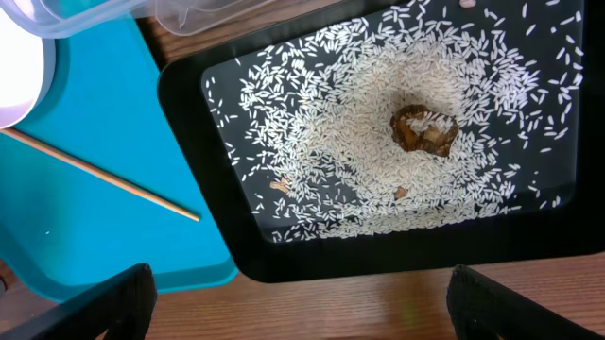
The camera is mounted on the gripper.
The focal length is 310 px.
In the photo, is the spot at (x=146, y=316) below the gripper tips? yes
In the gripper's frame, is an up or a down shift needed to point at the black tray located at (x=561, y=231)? down
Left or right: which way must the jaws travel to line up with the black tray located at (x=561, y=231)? right
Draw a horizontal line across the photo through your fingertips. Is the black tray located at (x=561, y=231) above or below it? above
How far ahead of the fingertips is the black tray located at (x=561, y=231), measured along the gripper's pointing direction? about 11 cm
